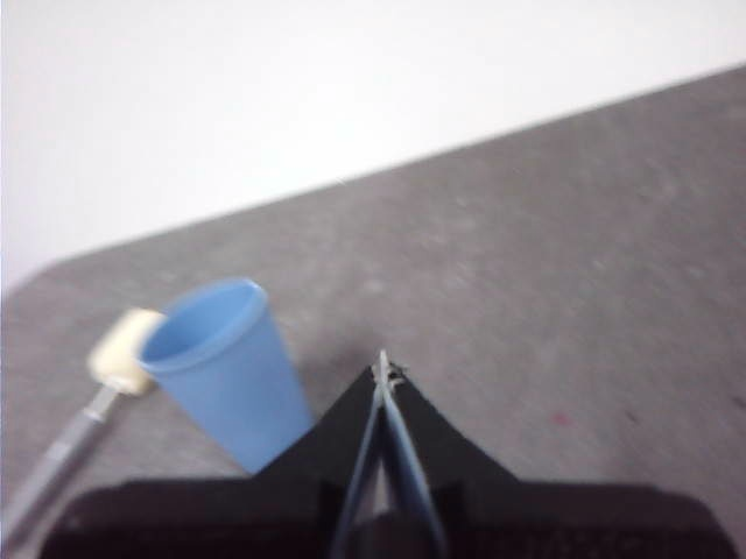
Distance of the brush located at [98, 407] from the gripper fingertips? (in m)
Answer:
0.417 metres.
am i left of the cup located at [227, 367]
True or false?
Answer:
False.
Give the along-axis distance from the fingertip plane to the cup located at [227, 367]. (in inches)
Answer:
5.6 inches.
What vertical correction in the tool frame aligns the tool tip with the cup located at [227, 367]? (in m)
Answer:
0.082 metres down.
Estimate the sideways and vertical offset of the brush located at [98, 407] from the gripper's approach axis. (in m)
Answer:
0.245 metres left, then 0.198 metres down.
